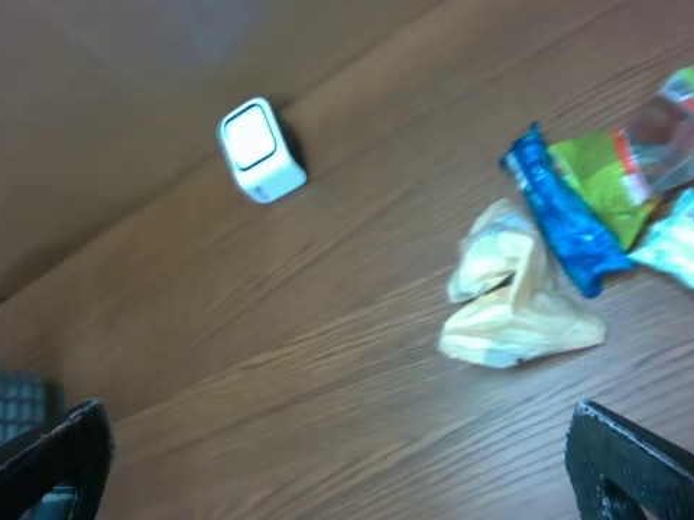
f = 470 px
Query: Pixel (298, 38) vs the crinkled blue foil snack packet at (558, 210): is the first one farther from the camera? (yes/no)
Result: Yes
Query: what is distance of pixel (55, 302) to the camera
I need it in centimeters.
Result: 92.2cm
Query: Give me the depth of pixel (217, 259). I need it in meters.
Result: 0.735m
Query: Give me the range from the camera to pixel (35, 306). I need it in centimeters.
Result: 95.7cm
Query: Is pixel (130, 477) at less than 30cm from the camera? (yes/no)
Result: No
